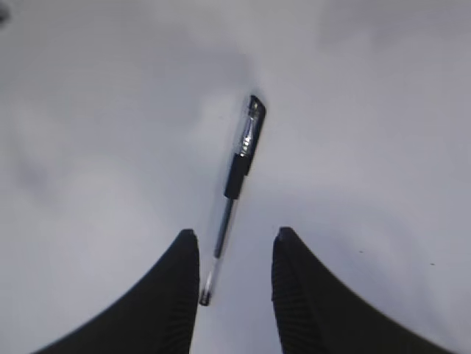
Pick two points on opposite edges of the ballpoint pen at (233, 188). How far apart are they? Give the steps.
True size ≈ 15.3 cm
Endpoints: (201, 304), (259, 99)
Size in pixels = sqrt((259 - 201)^2 + (304 - 99)^2) = 213 px
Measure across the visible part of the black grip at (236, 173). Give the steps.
True size ≈ 2.9 cm
Endpoints: (230, 198), (241, 157)
Size in pixels = sqrt((241 - 230)^2 + (198 - 157)^2) = 42 px
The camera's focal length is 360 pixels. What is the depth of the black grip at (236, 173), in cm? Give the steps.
Distance from the camera = focal length * true size / size in pixels = 360 * 2.9 / 42 = 24.9 cm
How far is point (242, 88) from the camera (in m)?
0.230
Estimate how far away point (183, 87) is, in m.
0.231
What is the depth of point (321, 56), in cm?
22.5
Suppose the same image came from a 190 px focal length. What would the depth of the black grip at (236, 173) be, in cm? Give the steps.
Distance from the camera = focal length * true size / size in pixels = 190 * 2.9 / 42 = 13.1 cm
